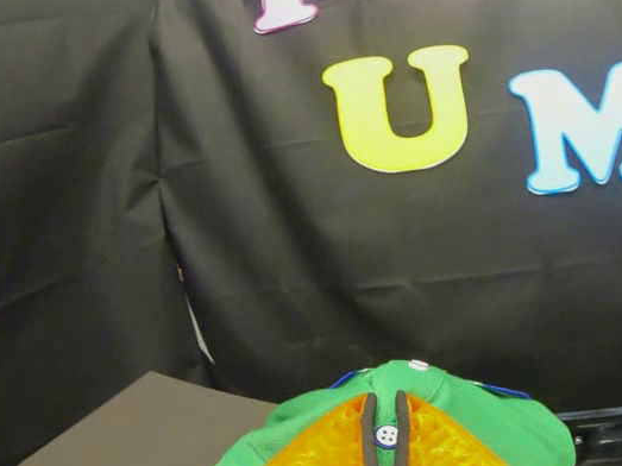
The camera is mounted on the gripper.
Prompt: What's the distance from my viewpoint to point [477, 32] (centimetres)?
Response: Roughly 70.0 centimetres.

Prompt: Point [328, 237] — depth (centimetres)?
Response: Roughly 90.5 centimetres.

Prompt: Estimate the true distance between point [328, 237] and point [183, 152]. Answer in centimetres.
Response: Roughly 45.3 centimetres.

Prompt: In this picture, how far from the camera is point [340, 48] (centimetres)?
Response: Roughly 81.9 centimetres.

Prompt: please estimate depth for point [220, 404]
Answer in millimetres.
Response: Roughly 433 millimetres.

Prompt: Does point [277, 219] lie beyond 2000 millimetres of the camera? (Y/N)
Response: N.

